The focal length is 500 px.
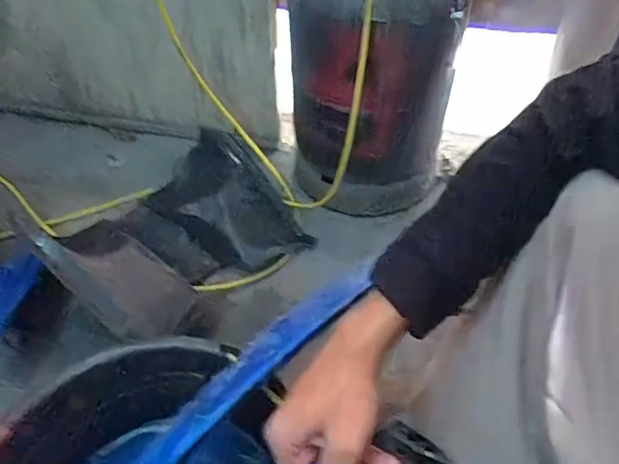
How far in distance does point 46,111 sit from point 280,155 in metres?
0.634

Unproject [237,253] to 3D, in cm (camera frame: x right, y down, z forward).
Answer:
(-12.9, 3.8, 90.0)

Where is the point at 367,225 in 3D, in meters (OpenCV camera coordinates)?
(0.113, -0.013, 0.988)

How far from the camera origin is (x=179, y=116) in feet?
3.898

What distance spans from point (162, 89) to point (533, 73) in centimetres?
82.2

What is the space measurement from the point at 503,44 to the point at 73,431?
3.166ft

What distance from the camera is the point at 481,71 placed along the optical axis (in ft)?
3.439

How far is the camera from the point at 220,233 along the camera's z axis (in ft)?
2.973

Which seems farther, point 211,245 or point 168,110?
point 168,110

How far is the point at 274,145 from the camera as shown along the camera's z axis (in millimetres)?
1098

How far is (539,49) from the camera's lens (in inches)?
40.18

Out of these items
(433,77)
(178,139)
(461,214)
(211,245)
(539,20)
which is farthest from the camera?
(178,139)

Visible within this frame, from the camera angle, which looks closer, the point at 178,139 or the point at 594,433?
the point at 594,433

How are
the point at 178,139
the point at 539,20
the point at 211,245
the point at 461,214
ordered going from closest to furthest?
1. the point at 461,214
2. the point at 211,245
3. the point at 539,20
4. the point at 178,139

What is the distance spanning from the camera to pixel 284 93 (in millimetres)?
1188

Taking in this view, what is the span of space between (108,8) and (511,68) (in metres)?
0.864

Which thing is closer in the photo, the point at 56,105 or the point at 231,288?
the point at 231,288

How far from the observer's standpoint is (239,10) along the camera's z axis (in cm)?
98.0

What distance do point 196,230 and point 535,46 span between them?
75.6cm

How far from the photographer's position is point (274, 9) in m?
1.027

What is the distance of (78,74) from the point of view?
3.976 ft

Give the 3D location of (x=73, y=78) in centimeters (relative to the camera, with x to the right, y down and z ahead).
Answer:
(-57.3, -37.2, 122.0)

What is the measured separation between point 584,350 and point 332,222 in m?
0.682
